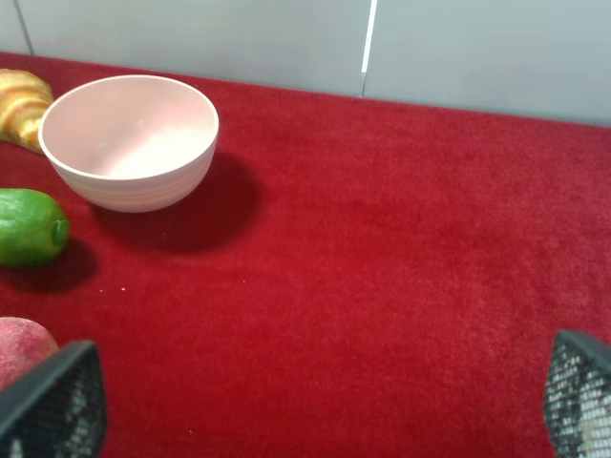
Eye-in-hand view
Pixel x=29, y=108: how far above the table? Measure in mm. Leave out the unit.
30
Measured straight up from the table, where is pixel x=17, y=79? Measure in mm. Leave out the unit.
39
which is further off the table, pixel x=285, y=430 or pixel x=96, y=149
pixel x=96, y=149
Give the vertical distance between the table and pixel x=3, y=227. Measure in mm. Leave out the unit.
53
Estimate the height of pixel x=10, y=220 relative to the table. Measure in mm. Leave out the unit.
56
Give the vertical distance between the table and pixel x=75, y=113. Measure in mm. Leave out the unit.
57
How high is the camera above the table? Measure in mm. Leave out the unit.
377
